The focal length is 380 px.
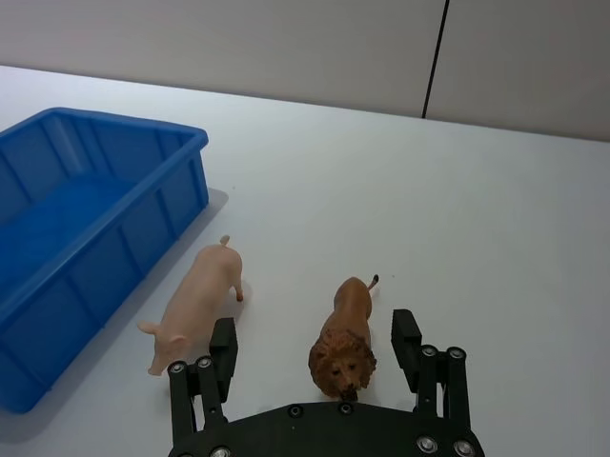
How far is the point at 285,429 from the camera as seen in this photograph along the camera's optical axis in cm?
10.6

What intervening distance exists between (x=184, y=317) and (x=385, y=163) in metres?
0.276

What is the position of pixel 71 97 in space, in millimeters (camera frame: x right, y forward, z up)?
(-343, 552, 196)

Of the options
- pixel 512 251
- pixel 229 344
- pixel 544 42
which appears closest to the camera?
pixel 229 344

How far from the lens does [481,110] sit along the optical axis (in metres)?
0.466

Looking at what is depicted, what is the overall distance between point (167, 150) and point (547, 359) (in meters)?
0.338

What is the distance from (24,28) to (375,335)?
717 mm

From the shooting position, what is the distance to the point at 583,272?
285 millimetres

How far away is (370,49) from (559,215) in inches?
11.23

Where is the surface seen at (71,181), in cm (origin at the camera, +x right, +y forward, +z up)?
(-23.9, 38.5, 4.9)

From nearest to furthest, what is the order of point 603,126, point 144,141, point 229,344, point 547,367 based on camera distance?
point 229,344
point 547,367
point 144,141
point 603,126

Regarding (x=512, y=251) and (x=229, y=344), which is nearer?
(x=229, y=344)

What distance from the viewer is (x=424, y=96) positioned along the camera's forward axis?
0.476m

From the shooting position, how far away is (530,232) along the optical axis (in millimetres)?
318

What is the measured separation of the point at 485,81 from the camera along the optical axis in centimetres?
44.3

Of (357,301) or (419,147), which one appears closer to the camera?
(357,301)

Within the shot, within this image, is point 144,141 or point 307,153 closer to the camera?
point 144,141

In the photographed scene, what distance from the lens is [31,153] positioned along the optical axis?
0.346 meters

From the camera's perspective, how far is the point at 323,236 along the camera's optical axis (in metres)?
0.326

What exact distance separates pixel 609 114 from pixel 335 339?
450 mm

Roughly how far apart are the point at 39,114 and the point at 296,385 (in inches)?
13.44

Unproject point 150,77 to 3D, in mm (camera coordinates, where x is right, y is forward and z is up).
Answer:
(-240, 584, 238)

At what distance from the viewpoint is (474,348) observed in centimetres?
24.3
